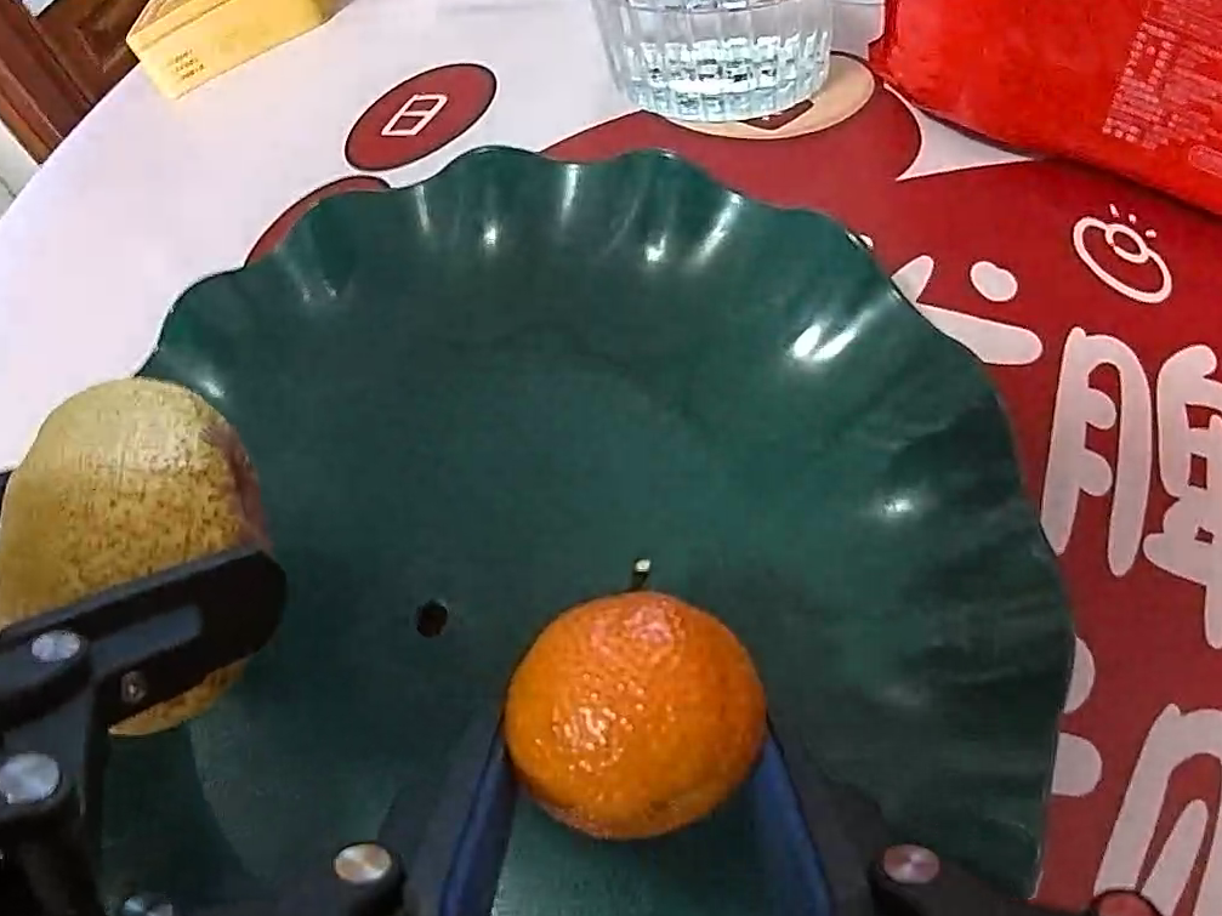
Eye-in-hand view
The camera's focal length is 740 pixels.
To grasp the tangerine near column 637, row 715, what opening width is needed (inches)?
I'd say 1.5 in.
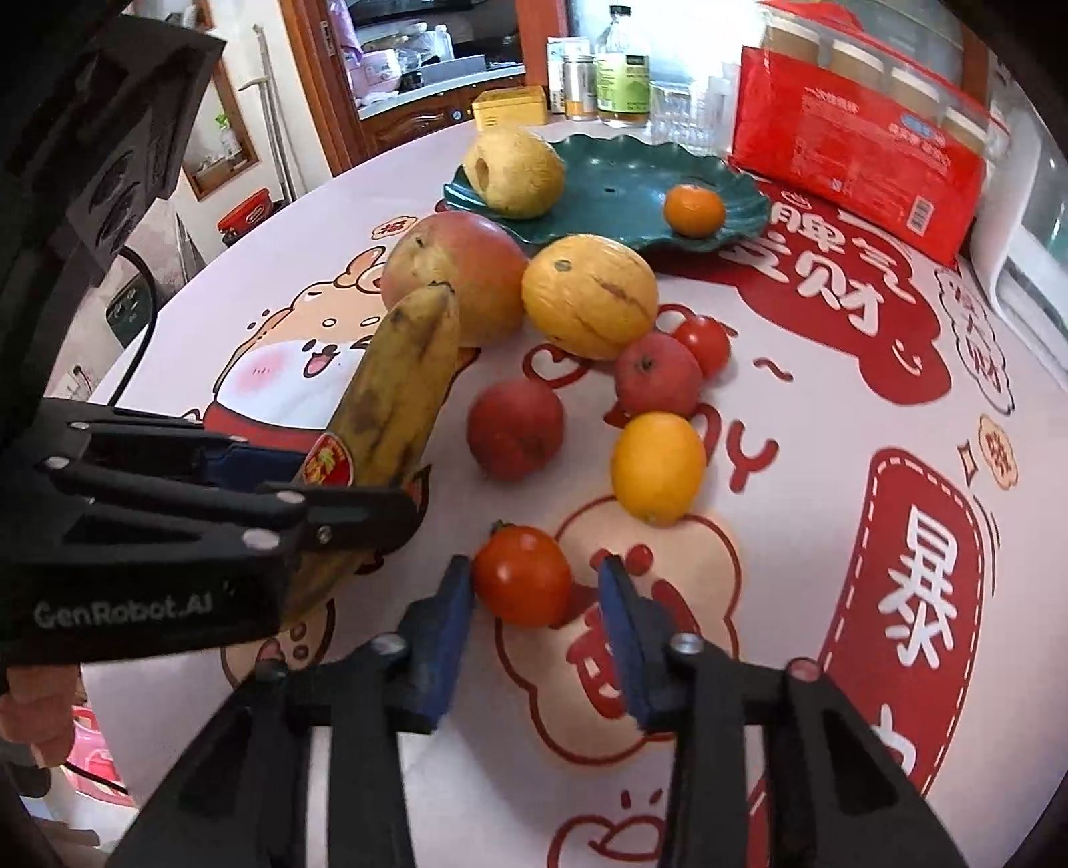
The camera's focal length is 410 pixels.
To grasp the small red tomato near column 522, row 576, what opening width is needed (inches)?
I'd say 1.2 in.
